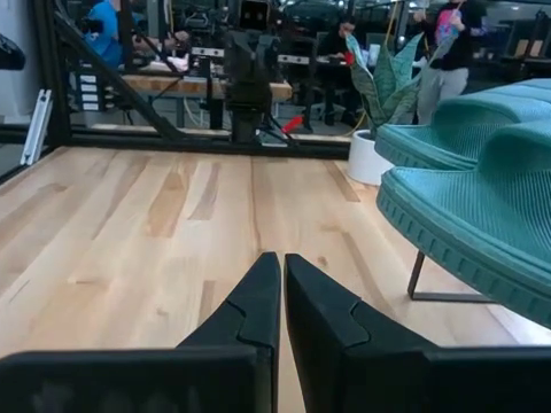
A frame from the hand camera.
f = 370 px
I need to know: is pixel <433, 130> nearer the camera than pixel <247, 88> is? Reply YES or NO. YES.
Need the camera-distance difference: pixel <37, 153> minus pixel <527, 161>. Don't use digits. Forty-five centimetres.
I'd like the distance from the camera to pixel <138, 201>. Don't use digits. Fifty-two centimetres.
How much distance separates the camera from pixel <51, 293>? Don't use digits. Thirty-three centimetres.
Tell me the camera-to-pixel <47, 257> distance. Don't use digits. Thirty-eight centimetres.
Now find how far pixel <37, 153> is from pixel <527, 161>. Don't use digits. Seventy centimetres.
